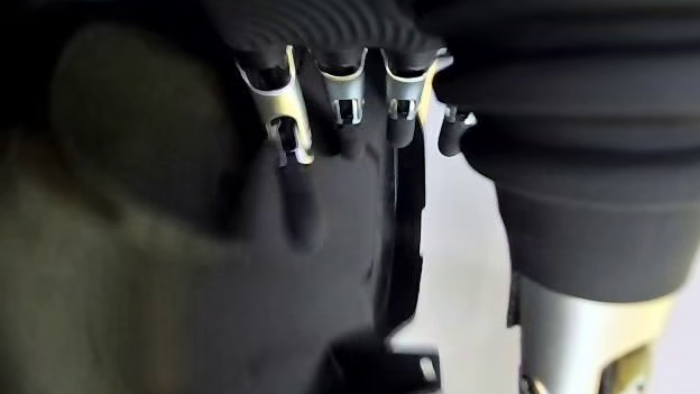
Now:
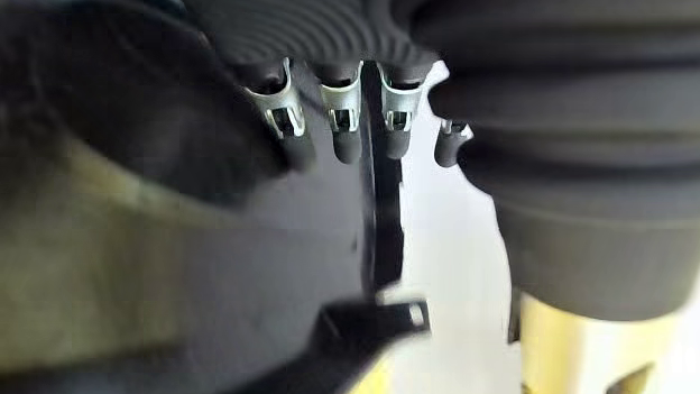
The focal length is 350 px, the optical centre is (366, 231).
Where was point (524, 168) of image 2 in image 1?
on the gripper
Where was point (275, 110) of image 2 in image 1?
on the gripper
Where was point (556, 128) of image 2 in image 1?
on the gripper
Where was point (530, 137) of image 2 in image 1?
on the gripper
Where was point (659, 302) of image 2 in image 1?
on the gripper
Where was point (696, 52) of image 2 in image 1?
on the gripper
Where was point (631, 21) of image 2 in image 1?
on the gripper
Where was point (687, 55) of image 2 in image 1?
on the gripper
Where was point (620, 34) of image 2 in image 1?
on the gripper
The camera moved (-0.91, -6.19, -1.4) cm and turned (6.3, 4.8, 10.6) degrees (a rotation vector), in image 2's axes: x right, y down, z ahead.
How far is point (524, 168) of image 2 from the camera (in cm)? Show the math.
In image 1: it moves with the camera, so can't triangulate
Depth ~ 6.4 cm
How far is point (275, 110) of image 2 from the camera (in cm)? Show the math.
In image 1: it moves with the camera, so can't triangulate
Depth ~ 12.0 cm
